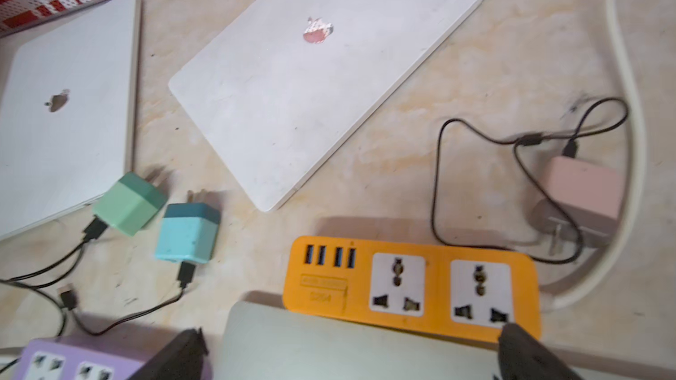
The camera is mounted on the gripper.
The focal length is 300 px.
**Question:** how far sideways is the orange power strip seen at [455, 291] from the tool tip
**Answer:** Just about 66 mm right.

**Question:** Report the distance the orange power strip seen at [455, 291] lies ahead of the fingertips along the gripper's heading.
**Answer:** About 74 mm.

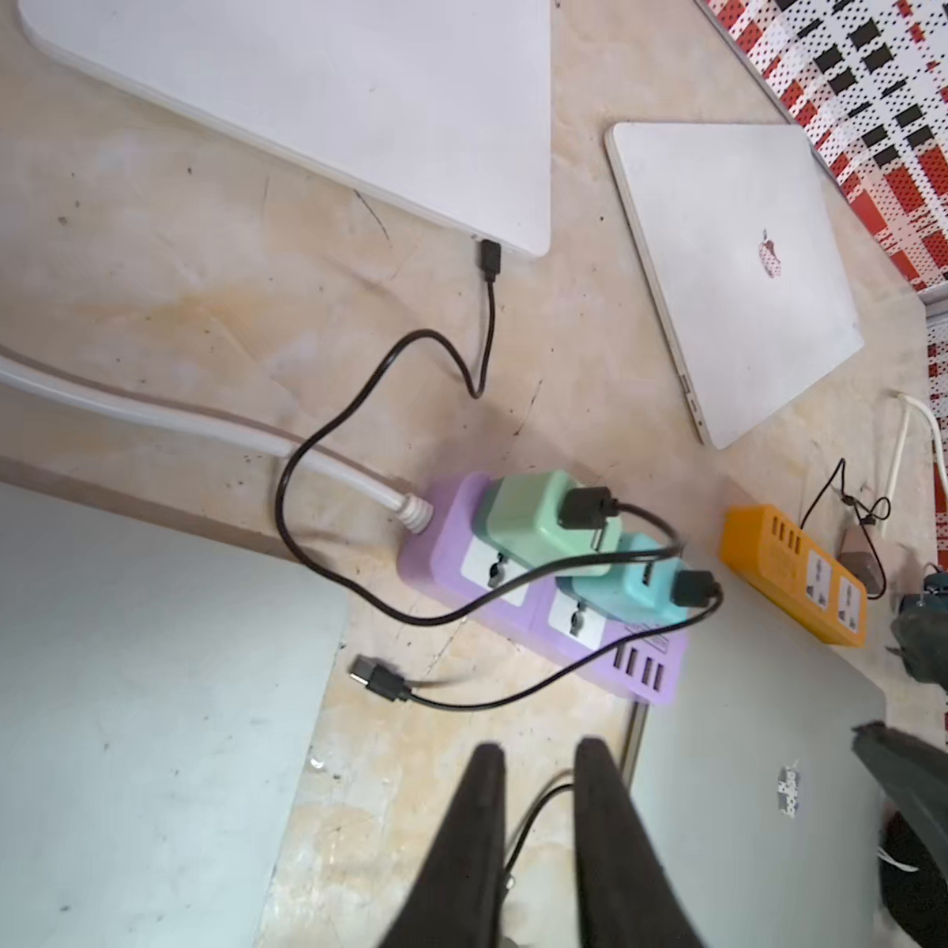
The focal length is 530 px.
**Question:** how far sideways is the orange USB hub seen at [768, 551] from the tool tip
**Answer:** Just about 156 mm right.

**Question:** Report the distance the orange USB hub seen at [768, 551] lies ahead of the fingertips along the gripper's heading.
**Answer:** About 230 mm.

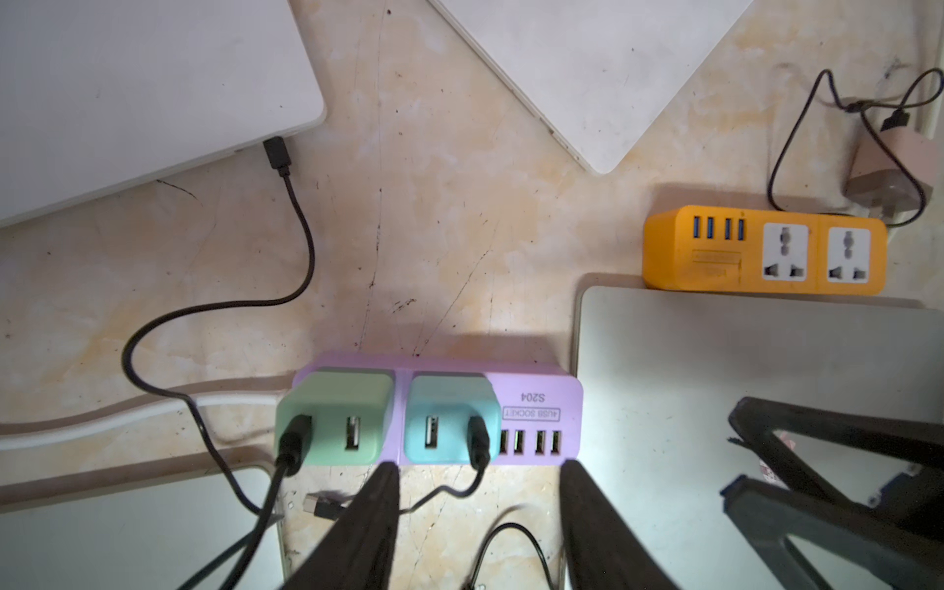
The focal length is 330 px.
**Question:** how far sideways is the orange USB hub seen at [709, 249] from the tool tip
**Answer:** Just about 143 mm right.

**Question:** Report the distance the orange USB hub seen at [709, 249] lies ahead of the fingertips along the gripper's heading.
**Answer:** About 130 mm.

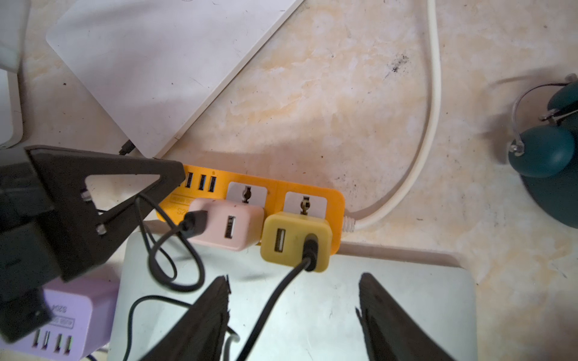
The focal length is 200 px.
**Question:** how far sideways is the purple power strip seen at [81, 301] from the tool tip
**Answer:** Just about 179 mm left.

**Question:** Report the distance the purple power strip seen at [81, 301] lies ahead of the fingertips along the gripper's heading.
**Answer:** About 46 mm.

